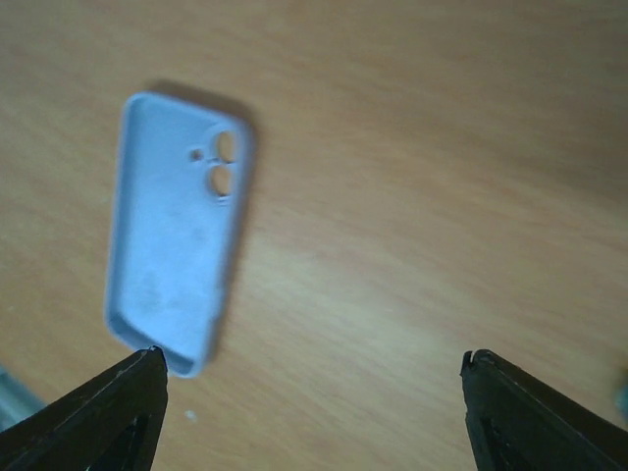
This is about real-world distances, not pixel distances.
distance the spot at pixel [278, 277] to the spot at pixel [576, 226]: 13.2 centimeters
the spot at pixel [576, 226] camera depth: 14.3 centimeters
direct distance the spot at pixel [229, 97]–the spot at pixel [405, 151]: 9.0 centimeters
